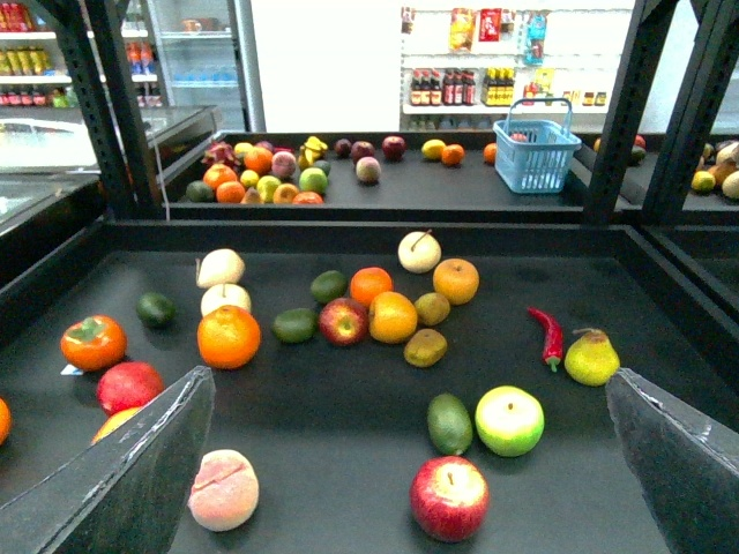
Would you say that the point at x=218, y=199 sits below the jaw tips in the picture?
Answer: no
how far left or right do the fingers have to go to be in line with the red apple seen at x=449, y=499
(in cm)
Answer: right 7.2
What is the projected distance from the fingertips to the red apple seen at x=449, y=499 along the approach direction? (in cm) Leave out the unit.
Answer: 21.6
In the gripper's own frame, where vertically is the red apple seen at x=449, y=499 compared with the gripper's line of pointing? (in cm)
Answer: down 35.2
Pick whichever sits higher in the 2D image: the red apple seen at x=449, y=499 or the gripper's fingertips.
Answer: the gripper's fingertips
